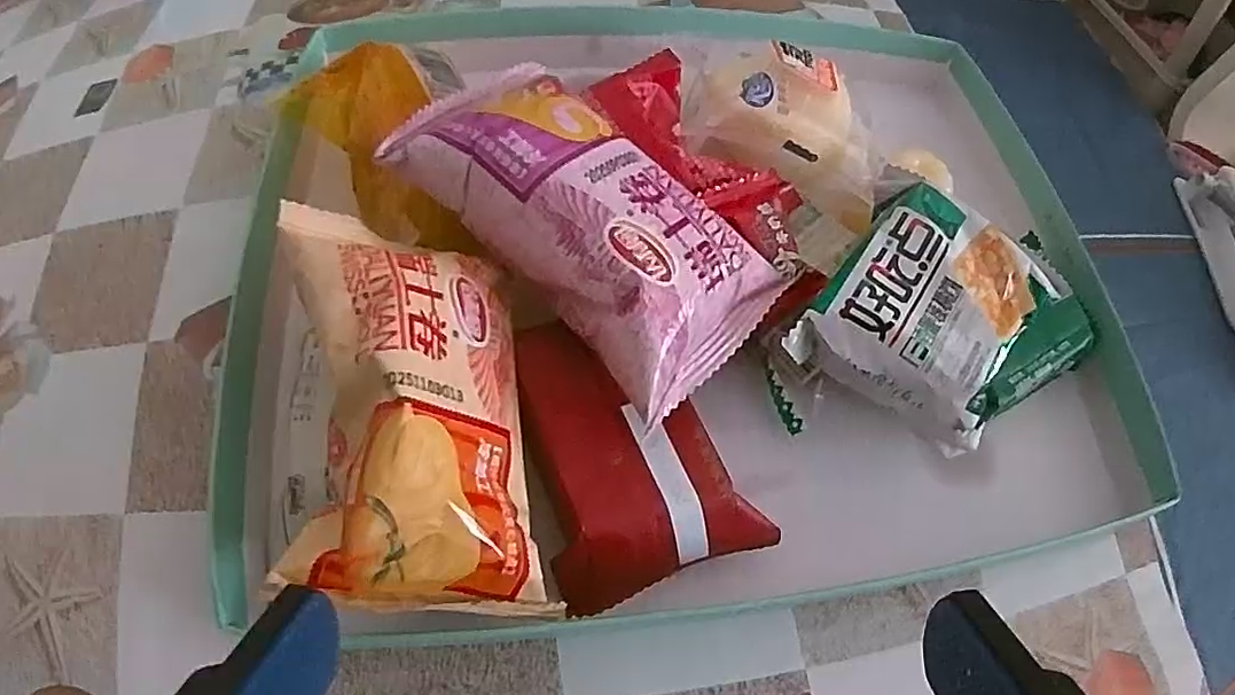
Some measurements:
Side to side, the width of the pink packet at (654,278) is about 4.2 centimeters.
The green packet at (940,319) is at a depth of 17.4 centimeters.
The picture puts the pink packet at (654,278) at a depth of 15.5 centimeters.
